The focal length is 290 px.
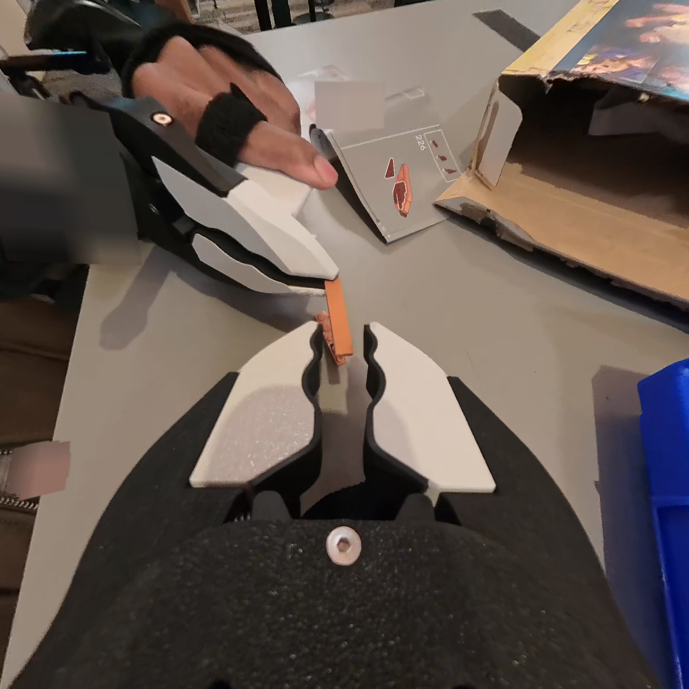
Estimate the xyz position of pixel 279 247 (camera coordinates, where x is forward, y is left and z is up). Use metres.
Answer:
(0.129, 0.029, 0.043)

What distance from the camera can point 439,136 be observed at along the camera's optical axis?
0.29 meters

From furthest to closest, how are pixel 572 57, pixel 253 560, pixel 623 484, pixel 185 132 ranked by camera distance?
pixel 572 57, pixel 623 484, pixel 185 132, pixel 253 560

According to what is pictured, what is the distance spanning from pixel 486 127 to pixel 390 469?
315mm

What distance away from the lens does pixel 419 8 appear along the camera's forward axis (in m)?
0.50

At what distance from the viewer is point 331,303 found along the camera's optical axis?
135mm

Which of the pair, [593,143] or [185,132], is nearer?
[185,132]

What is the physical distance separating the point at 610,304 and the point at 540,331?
6.1cm

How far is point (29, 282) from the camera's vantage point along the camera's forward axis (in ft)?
0.46

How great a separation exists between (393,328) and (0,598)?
0.30 metres

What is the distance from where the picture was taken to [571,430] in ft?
0.59

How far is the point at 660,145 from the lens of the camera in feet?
0.96

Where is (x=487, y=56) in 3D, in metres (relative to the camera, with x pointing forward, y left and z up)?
(0.406, -0.201, 0.404)

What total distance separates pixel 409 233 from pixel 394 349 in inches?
7.34

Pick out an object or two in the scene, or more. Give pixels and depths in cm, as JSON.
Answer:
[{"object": "thin orange plate", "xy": [338, 317], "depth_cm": 13.2}, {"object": "folded instruction sheet", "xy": [391, 179], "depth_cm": 27.3}, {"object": "worktop", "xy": [466, 305], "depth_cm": 22.6}, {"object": "torn cardboard box", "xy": [559, 231], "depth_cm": 24.9}, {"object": "blue bin", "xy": [663, 466], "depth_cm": 13.8}]

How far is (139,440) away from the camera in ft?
0.63

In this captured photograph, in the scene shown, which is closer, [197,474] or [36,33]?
[197,474]

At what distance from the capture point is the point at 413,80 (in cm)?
38.9
